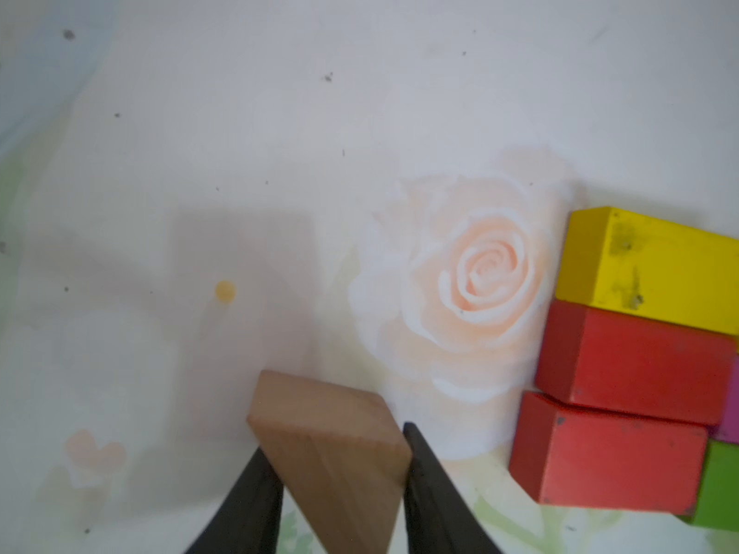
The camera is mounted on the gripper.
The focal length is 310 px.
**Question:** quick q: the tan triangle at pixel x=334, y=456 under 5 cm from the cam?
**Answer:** no

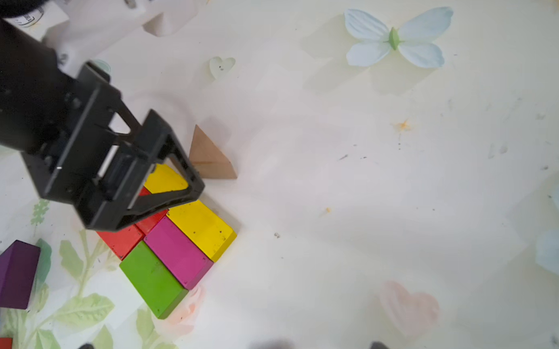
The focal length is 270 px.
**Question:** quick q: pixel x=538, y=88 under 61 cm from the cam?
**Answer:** yes

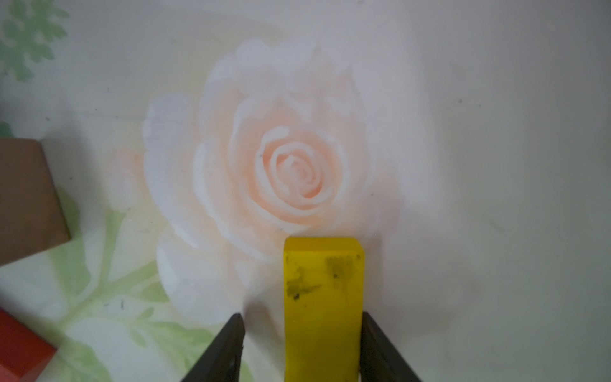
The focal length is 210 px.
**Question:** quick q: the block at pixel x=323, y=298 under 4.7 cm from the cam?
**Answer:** no

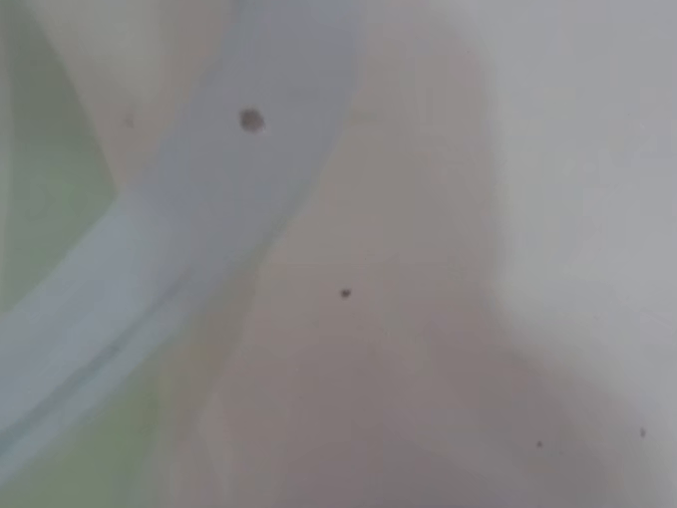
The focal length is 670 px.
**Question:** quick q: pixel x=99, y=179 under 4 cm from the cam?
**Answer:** no

